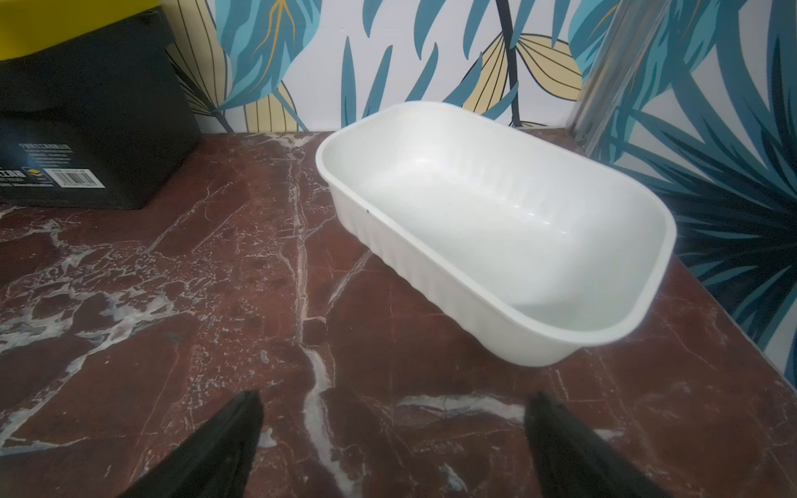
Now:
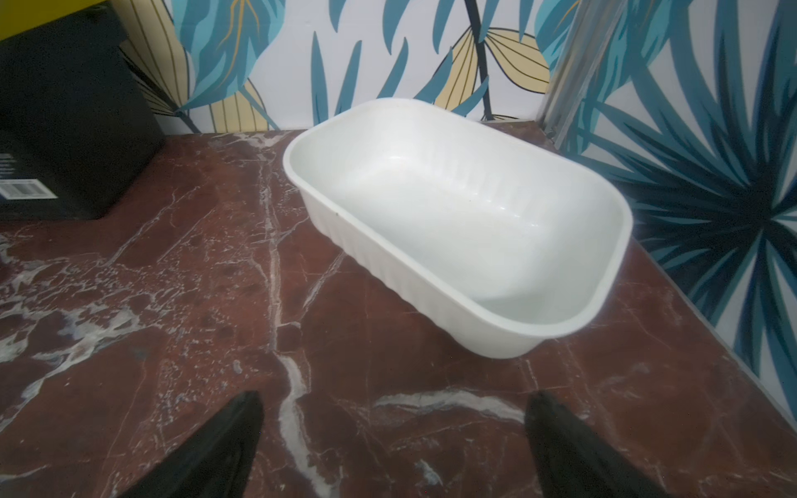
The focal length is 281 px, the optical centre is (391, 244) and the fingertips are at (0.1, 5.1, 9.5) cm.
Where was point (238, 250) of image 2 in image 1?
[268, 244]
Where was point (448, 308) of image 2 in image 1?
[477, 310]
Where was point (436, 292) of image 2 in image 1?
[468, 292]
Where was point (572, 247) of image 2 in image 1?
[608, 257]
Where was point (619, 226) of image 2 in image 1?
[661, 237]
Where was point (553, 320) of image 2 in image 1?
[591, 327]
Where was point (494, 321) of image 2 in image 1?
[527, 325]
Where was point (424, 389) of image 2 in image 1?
[448, 392]
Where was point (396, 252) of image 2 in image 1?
[428, 249]
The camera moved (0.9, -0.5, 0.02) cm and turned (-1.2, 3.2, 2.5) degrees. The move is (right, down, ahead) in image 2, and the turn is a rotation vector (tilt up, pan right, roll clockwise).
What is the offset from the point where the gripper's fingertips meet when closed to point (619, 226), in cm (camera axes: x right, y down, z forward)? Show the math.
Match in image 1: (661, 237)
Lens distortion: small
Without the rotation = (661, 237) rotated by (1.2, -3.2, -2.5) degrees = (632, 221)
Shift in x = 632 − 619 = 13 px
Pixels from centre = 632 − 391 = 241 px
Depth = (focal length × move right − pixels from centre × move ahead) / shift = (281 × 0.9 − 241 × 0.02) / 13 = (252.9 − 4.82) / 13 = 248.08 / 13 = 19.1 cm
Right of the camera = (x − centre x) × depth / focal length = (619 − 391) × 19.1 / 281 = 15.5 cm
Down from the camera = (y − centre y) × depth / focal length = (226 − 244) × 19.1 / 281 = -1.2 cm
Offset = (right, down, depth) − fingertips = (15.5, -1.2, 19.1) − (0.1, 5.1, 9.5) = (15.4, -6.3, 9.6) cm
Would closing now pinch that exact spot? no
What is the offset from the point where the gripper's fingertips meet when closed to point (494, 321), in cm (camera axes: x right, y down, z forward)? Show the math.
Match in image 1: (527, 325)
Lens distortion: small
Without the rotation = (527, 325) rotated by (1.2, -3.2, -2.5) degrees = (511, 311)
Shift in x = 511 − 494 = 17 px
Pixels from centre = 511 − 391 = 120 px
Depth = (focal length × move right − pixels from centre × move ahead) / shift = (281 × 0.9 − 120 × 0.02) / 17 = (252.9 − 2.4) / 17 = 250.5 / 17 = 14.7 cm
Right of the camera ≈ 5.4 cm
Down from the camera ≈ 3.8 cm
Offset = (right, down, depth) − fingertips = (5.4, 3.8, 14.7) − (0.1, 5.1, 9.5) = (5.3, -1.3, 5.2) cm
Would closing now pinch that exact spot? no
